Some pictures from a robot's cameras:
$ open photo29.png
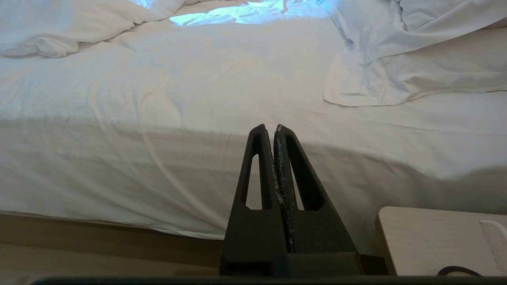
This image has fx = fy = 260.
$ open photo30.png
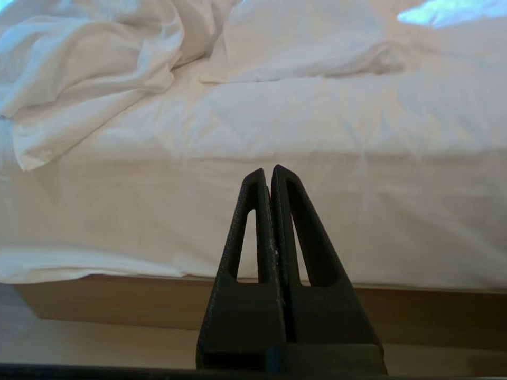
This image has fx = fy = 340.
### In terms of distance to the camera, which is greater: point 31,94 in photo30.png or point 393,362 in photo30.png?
Point 393,362 in photo30.png

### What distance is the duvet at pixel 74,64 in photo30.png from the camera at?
51.5 cm

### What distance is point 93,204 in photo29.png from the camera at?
48.4 cm

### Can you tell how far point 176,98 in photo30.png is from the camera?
53.1 cm

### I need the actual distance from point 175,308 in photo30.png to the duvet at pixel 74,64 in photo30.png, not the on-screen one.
54.7 cm

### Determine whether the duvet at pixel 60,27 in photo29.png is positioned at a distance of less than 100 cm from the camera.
Yes

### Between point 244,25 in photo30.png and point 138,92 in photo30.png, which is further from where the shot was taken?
Point 244,25 in photo30.png

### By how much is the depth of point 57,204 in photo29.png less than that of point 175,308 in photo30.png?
28.6 cm

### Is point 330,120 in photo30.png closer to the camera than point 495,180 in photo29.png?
No

